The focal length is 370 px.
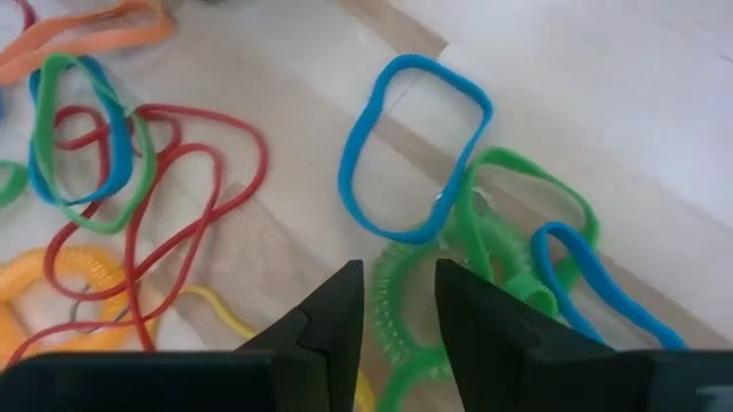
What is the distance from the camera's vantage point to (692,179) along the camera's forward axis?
0.371ft

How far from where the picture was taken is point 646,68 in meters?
0.122

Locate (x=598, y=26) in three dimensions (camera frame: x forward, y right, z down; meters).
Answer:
(0.127, 0.080, -0.063)

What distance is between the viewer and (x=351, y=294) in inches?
3.16

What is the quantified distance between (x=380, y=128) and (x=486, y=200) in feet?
0.142

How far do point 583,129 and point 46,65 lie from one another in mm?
201

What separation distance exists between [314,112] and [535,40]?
8.2 centimetres

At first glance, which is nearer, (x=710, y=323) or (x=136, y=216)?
(x=710, y=323)

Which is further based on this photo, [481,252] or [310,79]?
[310,79]

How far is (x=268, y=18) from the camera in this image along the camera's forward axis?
0.145m

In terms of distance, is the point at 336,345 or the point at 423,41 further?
the point at 423,41

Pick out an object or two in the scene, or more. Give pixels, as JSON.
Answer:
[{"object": "green coiled band", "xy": [395, 303]}]

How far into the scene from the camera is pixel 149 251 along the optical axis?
0.423ft

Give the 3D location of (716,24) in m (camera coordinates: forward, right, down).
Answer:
(0.123, 0.116, -0.062)

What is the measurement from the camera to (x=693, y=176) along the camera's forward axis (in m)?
0.113

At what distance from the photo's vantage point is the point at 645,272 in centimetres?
10.9

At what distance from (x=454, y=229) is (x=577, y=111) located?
58 mm

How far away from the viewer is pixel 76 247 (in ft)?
0.432
